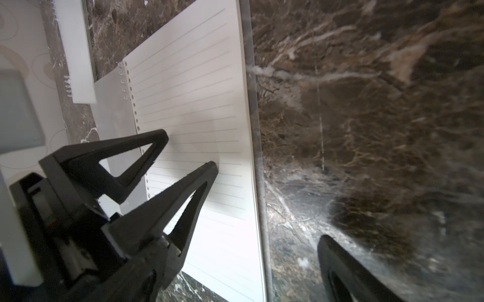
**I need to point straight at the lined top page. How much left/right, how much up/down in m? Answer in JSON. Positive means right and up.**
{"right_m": -0.054, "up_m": 0.080}

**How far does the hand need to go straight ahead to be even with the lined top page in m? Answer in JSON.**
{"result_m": 0.114}

